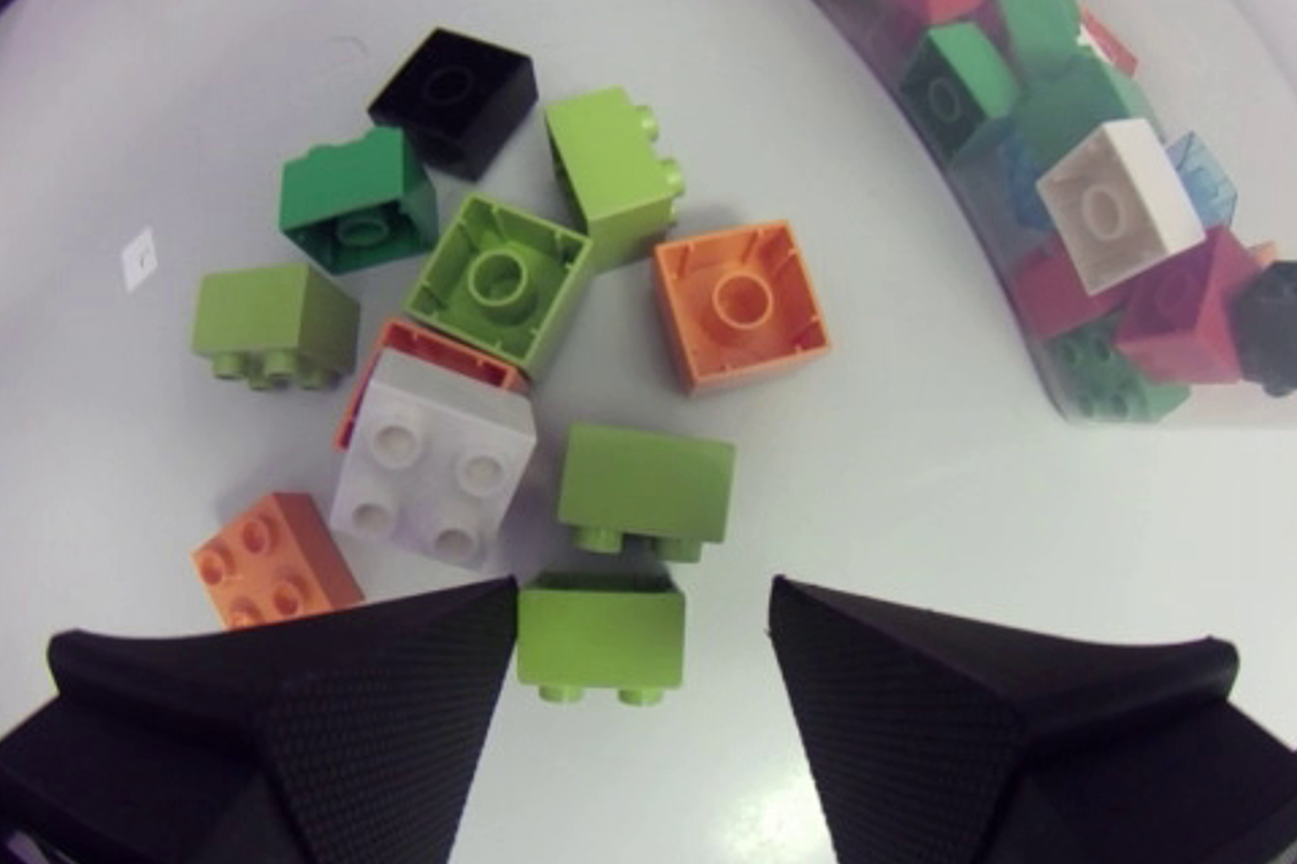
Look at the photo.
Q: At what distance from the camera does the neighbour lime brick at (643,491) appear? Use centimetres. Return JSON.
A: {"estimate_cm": 11}
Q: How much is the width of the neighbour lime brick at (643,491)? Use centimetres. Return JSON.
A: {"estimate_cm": 2}
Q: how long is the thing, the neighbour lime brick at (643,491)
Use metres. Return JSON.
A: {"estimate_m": 0.03}
